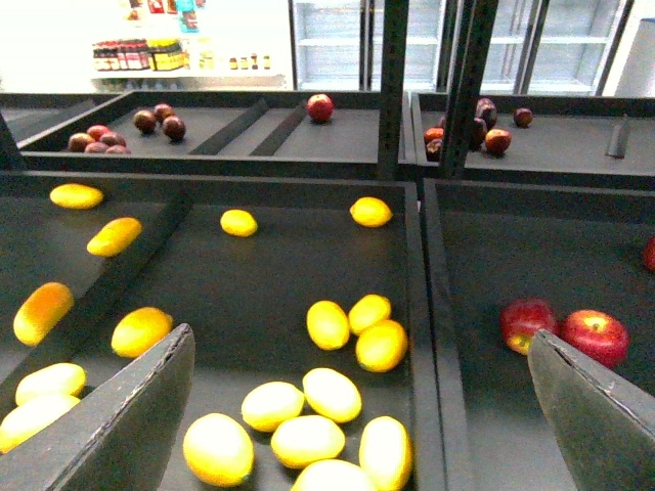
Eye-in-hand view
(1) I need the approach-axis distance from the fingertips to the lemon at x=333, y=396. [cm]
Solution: 26.0 centimeters
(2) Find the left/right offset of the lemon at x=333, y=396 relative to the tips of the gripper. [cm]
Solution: 0.3 centimeters left
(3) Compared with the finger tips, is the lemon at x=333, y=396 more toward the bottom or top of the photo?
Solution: bottom
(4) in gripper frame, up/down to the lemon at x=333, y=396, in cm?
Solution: 32.8 centimeters down
